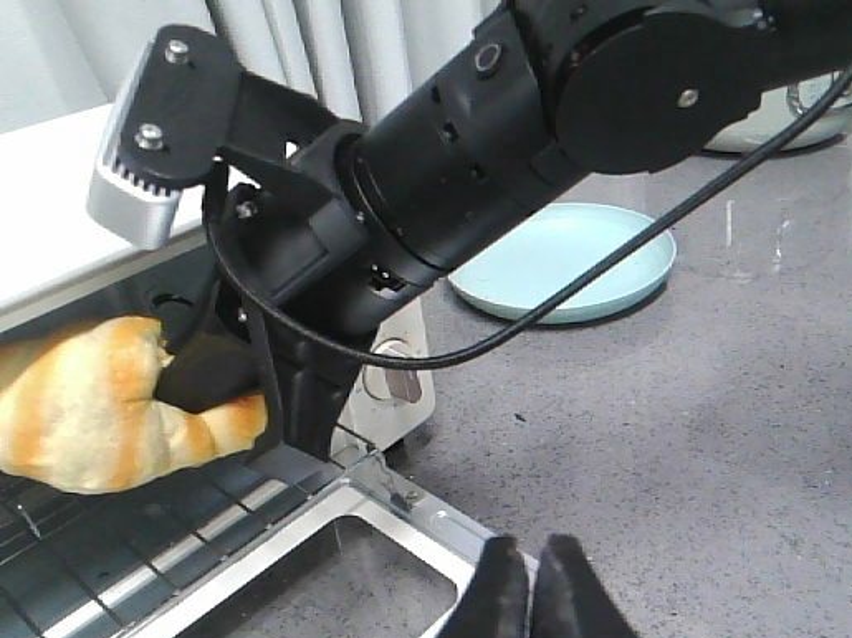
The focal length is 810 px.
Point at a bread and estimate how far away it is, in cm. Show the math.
Position in the image: (86, 428)
Opposite edges: (111, 319), (141, 483)
Apparent size = √((141 − 111)² + (483 − 319)²) = 167 px
True size ≈ 6.4 cm
Distance = focal length × true size ÷ apparent size = 810 × 6.4 ÷ 167 = 31.0 cm
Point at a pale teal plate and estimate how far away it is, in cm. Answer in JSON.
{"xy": [531, 263], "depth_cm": 69.7}
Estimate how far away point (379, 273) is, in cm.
27.8
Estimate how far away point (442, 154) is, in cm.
24.9
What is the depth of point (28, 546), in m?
0.44
